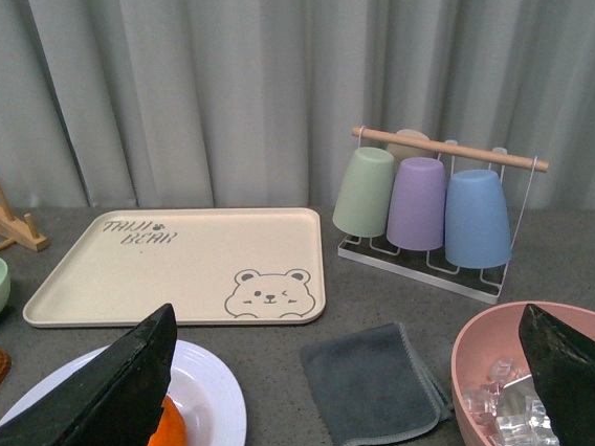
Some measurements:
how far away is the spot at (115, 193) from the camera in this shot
75.2cm
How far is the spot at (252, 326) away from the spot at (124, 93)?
43.6cm
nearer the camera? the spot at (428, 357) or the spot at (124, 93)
the spot at (428, 357)
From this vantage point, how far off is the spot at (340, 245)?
61.7cm
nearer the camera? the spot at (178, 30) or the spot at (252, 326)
the spot at (252, 326)
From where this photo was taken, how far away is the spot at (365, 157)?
54.3cm
